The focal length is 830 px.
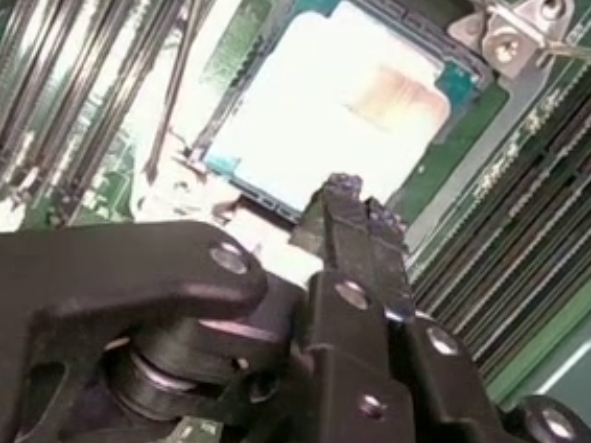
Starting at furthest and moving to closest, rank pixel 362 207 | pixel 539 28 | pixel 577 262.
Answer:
pixel 577 262 > pixel 539 28 > pixel 362 207

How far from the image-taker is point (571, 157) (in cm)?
20.7

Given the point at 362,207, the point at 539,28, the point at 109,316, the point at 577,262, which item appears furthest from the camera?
the point at 577,262

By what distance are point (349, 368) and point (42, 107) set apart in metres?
0.132

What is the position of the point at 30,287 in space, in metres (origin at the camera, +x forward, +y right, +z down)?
(0.087, -0.028, 0.007)

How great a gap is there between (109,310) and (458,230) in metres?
0.140

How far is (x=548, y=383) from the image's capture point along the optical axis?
0.758ft

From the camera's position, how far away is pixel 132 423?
0.106 m

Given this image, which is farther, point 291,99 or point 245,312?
point 291,99

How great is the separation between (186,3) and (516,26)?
74 mm

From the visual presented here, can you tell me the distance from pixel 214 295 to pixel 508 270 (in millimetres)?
135

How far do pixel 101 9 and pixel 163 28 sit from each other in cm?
1.5

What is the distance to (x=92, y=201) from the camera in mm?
218

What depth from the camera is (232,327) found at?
0.109 m

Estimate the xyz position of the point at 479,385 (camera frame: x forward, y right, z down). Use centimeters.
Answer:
(11.9, 2.7, 2.4)

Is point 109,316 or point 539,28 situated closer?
point 109,316

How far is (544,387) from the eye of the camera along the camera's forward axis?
0.232 m

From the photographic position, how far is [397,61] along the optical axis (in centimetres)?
19.2

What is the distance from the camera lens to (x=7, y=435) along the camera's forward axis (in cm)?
6.9

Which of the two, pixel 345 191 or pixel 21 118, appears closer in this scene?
pixel 345 191

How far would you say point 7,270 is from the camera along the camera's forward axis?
87 millimetres

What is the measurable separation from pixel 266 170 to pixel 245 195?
0.011 metres

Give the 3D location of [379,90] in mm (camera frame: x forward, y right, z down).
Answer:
(194, 19, -30)
